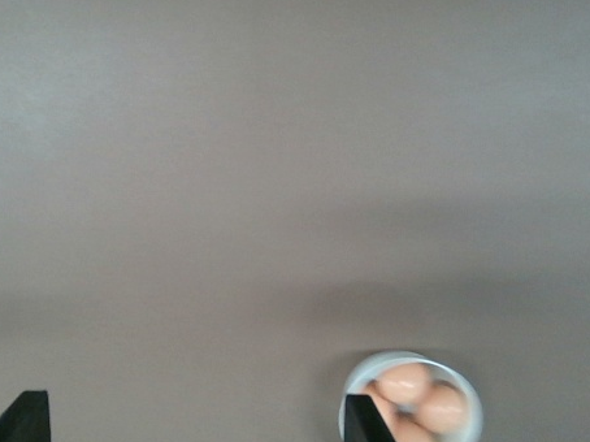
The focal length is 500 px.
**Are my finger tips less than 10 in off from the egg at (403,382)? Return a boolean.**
false

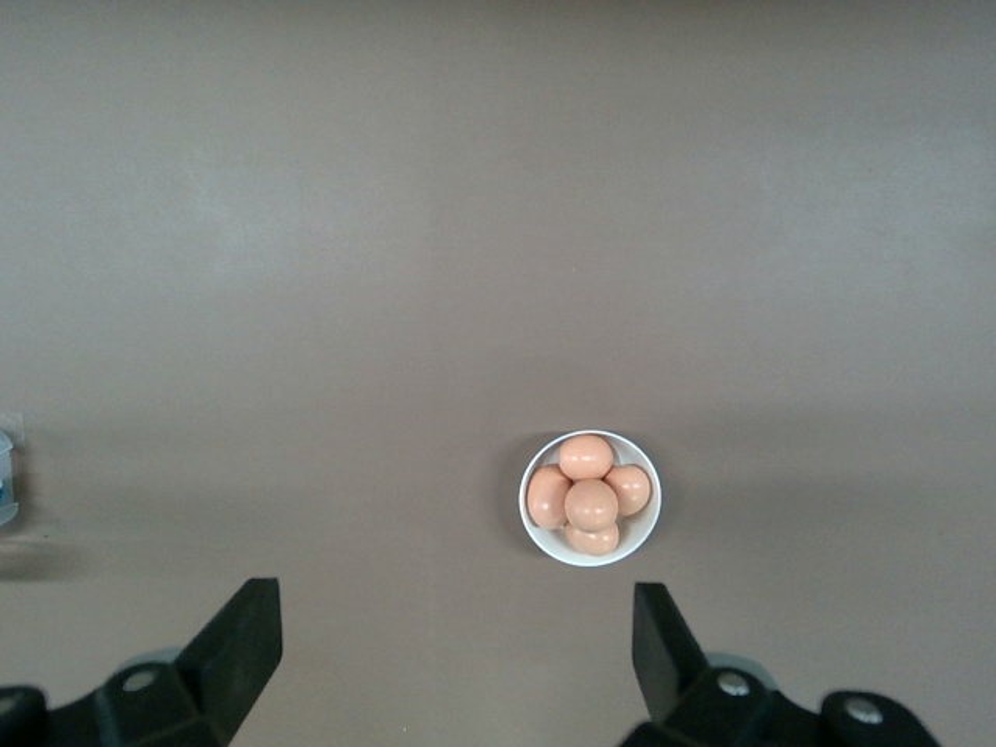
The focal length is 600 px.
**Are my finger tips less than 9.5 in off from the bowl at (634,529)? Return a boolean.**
false

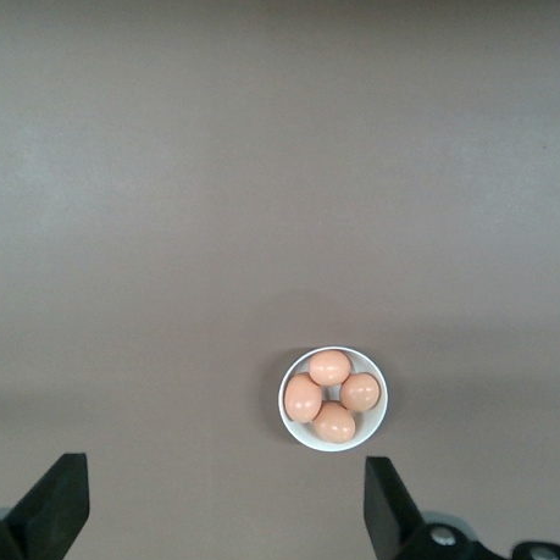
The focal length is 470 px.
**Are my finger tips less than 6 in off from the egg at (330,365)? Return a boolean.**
false

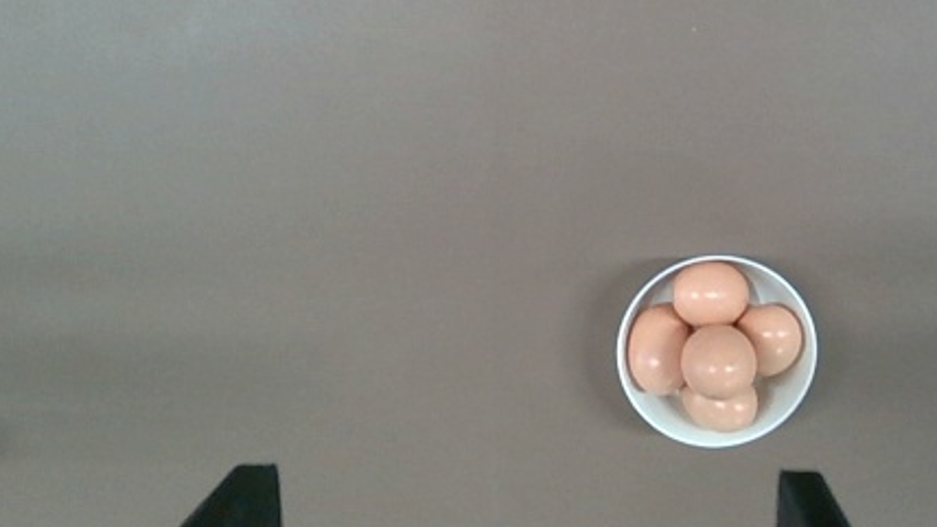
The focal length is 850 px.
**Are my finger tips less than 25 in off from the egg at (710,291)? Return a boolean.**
true

